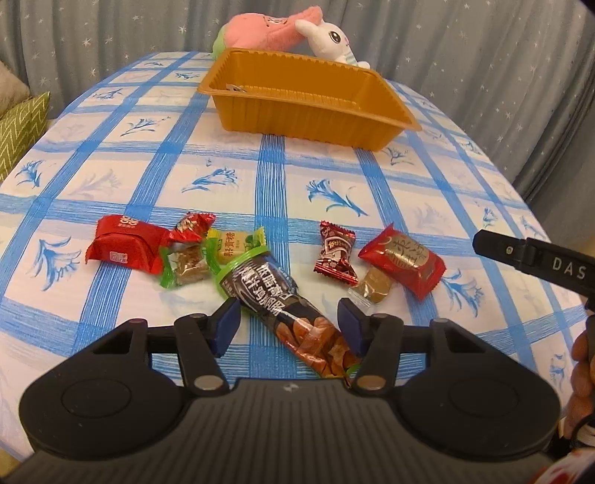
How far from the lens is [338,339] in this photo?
137 millimetres

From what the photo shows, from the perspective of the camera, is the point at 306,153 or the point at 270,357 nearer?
the point at 270,357

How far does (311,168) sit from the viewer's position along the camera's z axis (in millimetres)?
294

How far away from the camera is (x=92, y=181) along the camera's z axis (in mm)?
223

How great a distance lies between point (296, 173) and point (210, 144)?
104 millimetres

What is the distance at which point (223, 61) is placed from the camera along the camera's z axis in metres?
0.327

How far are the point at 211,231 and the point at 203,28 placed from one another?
2.431ft

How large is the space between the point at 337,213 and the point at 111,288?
199mm

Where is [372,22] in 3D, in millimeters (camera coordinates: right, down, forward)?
(232, -599, 586)

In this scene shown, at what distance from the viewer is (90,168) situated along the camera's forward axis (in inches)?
9.20

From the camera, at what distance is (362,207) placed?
265 millimetres

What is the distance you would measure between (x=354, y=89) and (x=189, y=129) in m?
0.295

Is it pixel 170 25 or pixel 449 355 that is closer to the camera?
pixel 449 355

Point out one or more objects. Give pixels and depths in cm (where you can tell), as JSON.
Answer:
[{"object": "pink plush", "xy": [267, 30], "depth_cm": 44.7}, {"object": "long dark snack pack", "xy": [282, 309], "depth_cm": 14.5}, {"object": "dark red candy", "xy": [334, 253], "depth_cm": 19.9}, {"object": "yellow-green candy", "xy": [234, 243], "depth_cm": 19.0}, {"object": "green cushion", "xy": [20, 130]}, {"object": "red packet", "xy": [125, 247], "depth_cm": 16.3}]

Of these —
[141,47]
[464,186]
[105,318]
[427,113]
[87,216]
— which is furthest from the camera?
[141,47]

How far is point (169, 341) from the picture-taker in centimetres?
8.3

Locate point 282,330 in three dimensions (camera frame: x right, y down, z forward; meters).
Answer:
(-0.004, 0.050, 0.141)

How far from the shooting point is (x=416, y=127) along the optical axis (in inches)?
11.66
